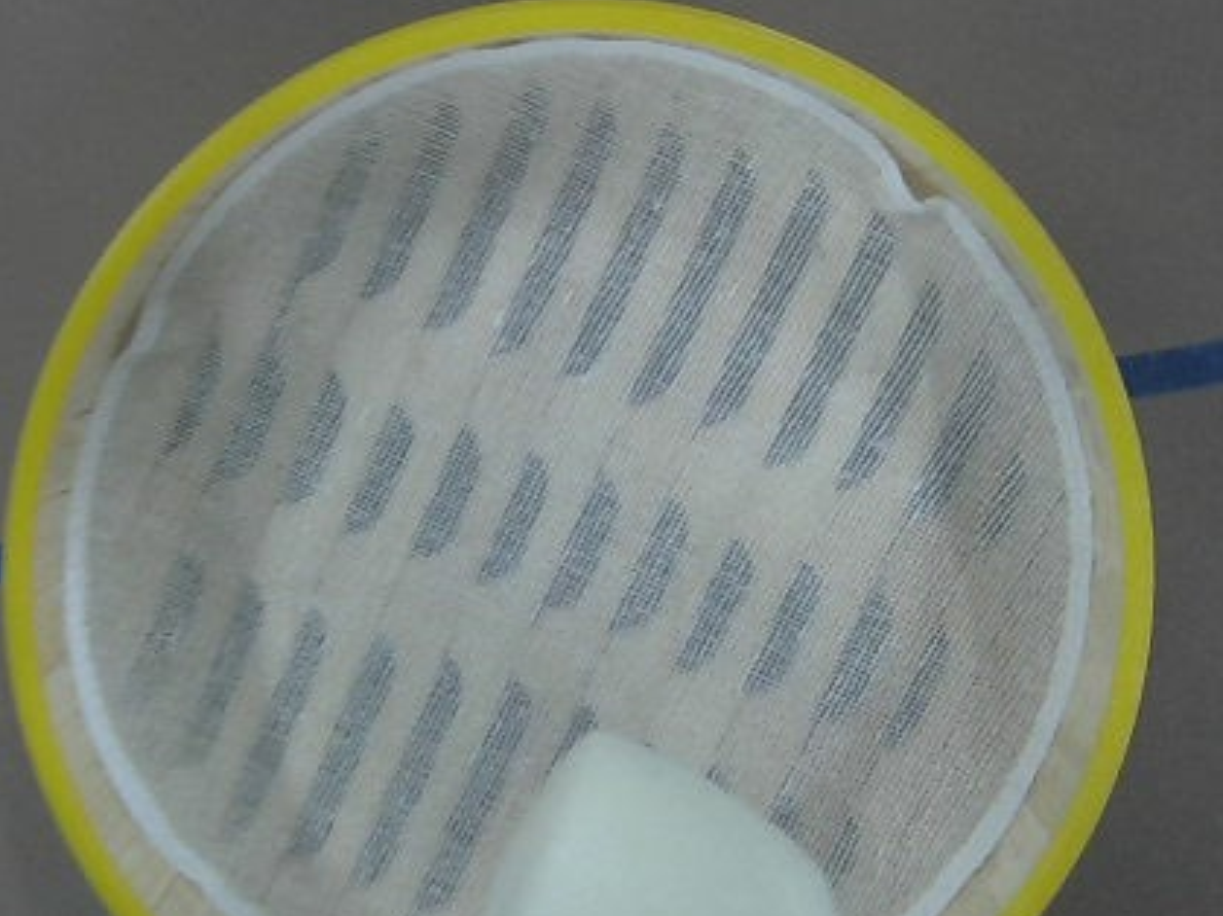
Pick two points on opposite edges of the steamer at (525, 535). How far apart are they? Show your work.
Physical size ~ 22.8 cm
Edges: (4, 535), (1151, 535)
Apparent size = 1151 - 4 = 1147 px
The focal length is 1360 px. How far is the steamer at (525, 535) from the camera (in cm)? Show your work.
Depth = focal length * physical size / apparent size = 1360 * 22.8 / 1147 = 27.0 cm
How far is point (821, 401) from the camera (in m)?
0.293
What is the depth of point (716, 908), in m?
0.162
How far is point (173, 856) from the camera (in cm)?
29.3
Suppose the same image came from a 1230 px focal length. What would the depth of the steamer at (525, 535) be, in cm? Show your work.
Depth = focal length * physical size / apparent size = 1230 * 22.8 / 1147 = 24.4 cm
